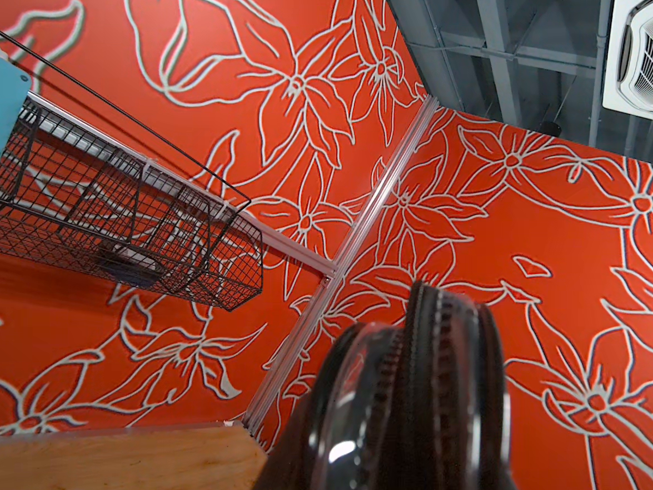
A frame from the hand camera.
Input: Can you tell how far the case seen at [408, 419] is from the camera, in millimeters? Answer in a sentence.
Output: The distance between the lens and the case seen at [408, 419] is 81mm.
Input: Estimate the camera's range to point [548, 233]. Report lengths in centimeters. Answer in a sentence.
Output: In camera coordinates, point [548, 233] has a depth of 77.1cm.
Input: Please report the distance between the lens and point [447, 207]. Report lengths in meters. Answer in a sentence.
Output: Measured from the camera, point [447, 207] is 0.929m away.
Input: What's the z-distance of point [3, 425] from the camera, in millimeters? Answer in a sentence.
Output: Point [3, 425] sits 646mm from the camera.
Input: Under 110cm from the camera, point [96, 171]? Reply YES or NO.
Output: YES.
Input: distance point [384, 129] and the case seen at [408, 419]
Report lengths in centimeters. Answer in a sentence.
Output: As the crow flies, point [384, 129] to the case seen at [408, 419] is 94.0cm.
